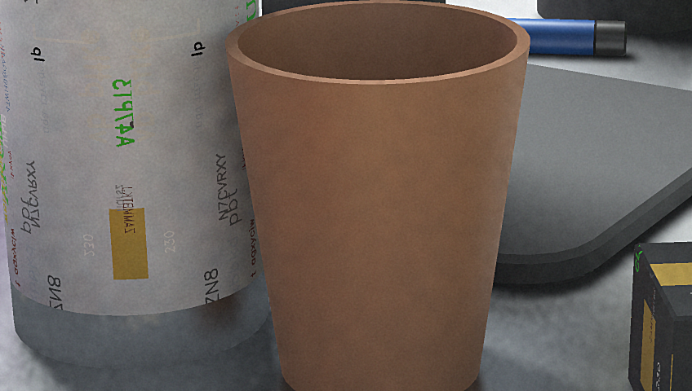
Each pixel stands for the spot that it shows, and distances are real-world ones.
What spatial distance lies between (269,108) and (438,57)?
0.215 ft

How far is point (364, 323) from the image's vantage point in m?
0.407

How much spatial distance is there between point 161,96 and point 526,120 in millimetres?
201

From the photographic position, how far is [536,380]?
43.3 centimetres

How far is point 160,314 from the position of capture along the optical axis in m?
0.438

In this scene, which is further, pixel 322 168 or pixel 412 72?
pixel 412 72

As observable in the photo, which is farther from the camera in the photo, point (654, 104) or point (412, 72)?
point (654, 104)

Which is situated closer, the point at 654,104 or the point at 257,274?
the point at 257,274

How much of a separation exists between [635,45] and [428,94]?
0.345 metres

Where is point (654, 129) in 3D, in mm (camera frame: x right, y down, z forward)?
(103, -22, 579)

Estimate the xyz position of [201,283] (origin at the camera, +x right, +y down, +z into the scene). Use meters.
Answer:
(-0.037, 0.022, 0.440)

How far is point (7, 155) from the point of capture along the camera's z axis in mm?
438

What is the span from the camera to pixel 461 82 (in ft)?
1.255

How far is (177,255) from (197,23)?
59 mm

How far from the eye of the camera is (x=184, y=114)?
1.385 feet

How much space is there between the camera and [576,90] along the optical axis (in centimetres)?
62.0

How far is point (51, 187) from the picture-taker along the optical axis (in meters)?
0.429
